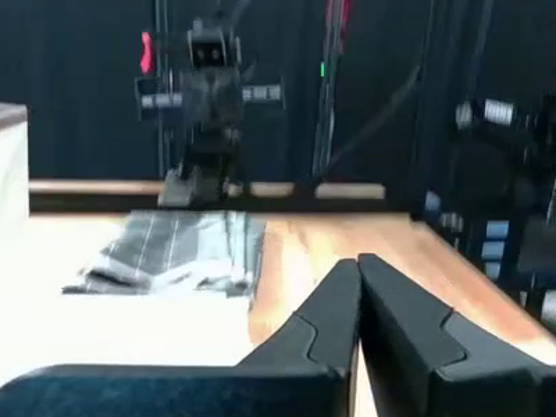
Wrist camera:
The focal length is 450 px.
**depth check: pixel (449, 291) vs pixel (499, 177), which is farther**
pixel (499, 177)

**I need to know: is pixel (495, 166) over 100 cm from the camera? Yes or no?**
No.

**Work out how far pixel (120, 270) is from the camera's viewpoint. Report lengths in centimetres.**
51.4

